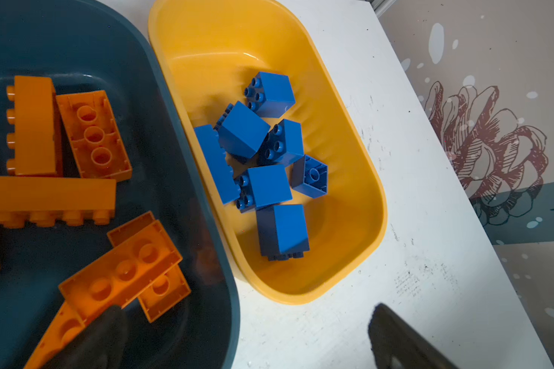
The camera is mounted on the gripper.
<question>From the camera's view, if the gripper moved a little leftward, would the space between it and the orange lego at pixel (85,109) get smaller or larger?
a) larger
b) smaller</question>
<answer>b</answer>
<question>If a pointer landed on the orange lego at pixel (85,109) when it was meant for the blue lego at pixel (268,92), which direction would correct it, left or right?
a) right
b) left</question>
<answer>a</answer>
